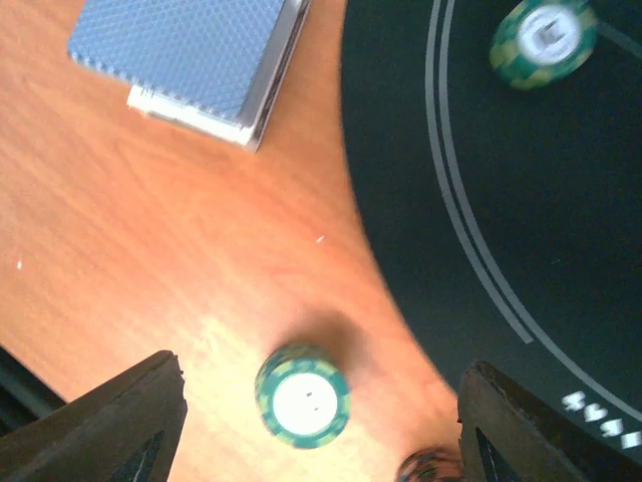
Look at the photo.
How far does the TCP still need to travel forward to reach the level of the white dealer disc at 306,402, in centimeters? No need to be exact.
5cm
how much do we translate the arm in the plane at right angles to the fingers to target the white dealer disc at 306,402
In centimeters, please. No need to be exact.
left 1cm, then down 6cm
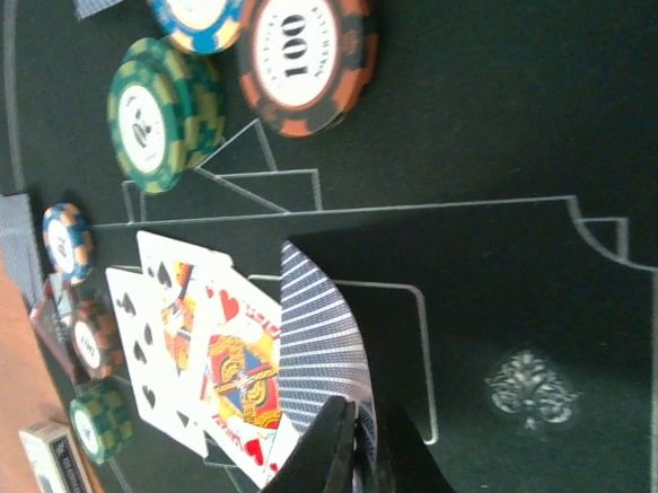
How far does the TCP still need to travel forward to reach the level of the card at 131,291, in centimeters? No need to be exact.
11cm
